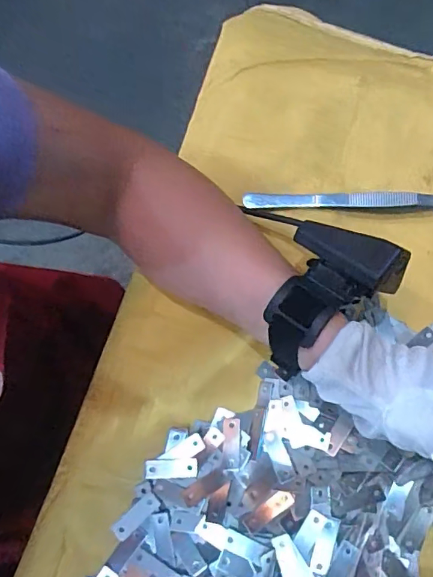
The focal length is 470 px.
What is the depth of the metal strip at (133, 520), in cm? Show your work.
Endpoints: (115, 536), (156, 497)
Physical size ≈ 3.8 cm
Size in the image = √((156 − 115)² + (536 − 497)²) = 57 px
Depth = focal length × physical size ÷ size in the image = 470 × 3.8 ÷ 57 = 31.3 cm
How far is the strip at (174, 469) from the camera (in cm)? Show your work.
Endpoints: (144, 470), (197, 469)
Physical size ≈ 3.6 cm
Size in the image = √((197 − 144)² + (470 − 469)²) = 53 px
Depth = focal length × physical size ÷ size in the image = 470 × 3.6 ÷ 53 = 31.9 cm
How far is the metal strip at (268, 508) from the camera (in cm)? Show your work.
Endpoints: (247, 528), (291, 493)
Physical size ≈ 3.7 cm
Size in the image = √((291 − 247)² + (528 − 493)²) = 56 px
Depth = focal length × physical size ÷ size in the image = 470 × 3.7 ÷ 56 = 31.1 cm
